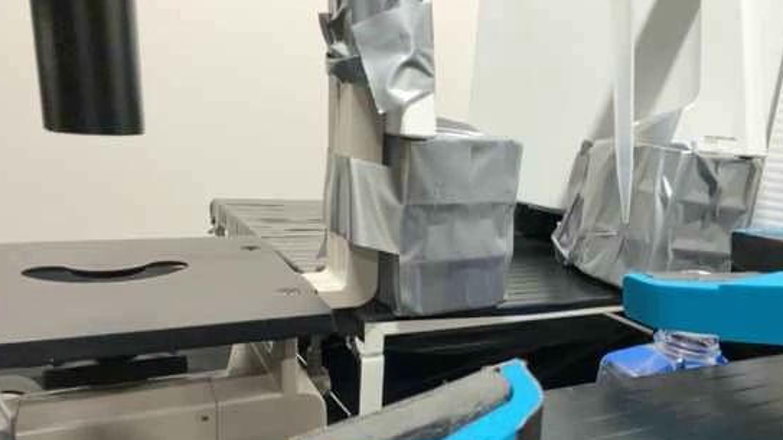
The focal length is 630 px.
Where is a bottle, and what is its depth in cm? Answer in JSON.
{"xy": [674, 351], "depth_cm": 38.4}
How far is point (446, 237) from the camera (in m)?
0.39
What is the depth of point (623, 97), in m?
0.41
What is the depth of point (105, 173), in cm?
102.4
